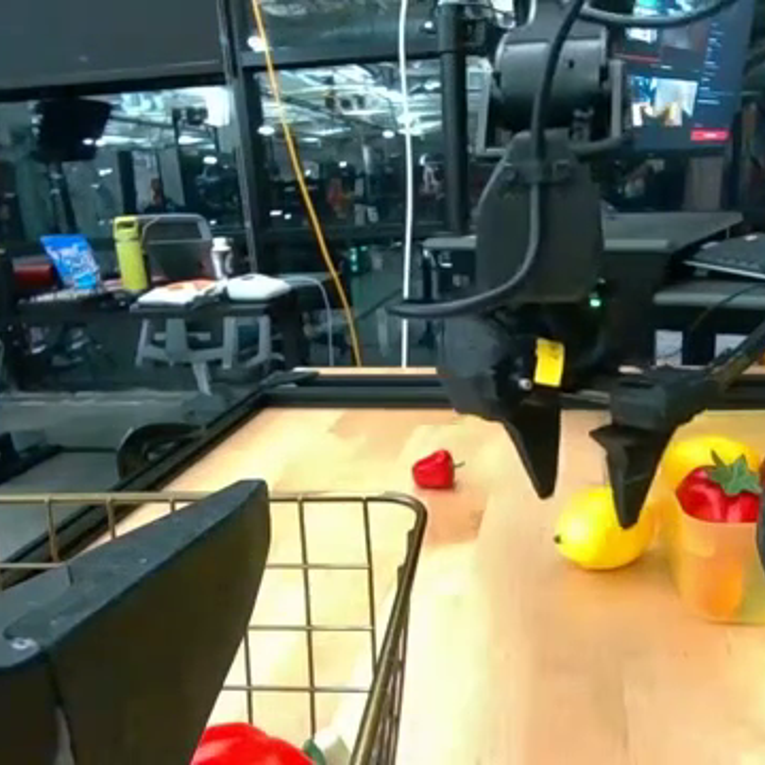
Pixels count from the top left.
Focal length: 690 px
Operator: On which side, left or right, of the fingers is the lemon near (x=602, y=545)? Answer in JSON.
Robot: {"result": "right"}
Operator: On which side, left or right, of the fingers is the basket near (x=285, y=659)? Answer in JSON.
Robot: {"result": "left"}
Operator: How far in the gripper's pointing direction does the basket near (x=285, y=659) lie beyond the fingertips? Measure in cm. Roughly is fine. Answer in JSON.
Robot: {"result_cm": 21}
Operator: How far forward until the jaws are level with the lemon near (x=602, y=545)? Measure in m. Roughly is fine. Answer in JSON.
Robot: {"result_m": 0.28}
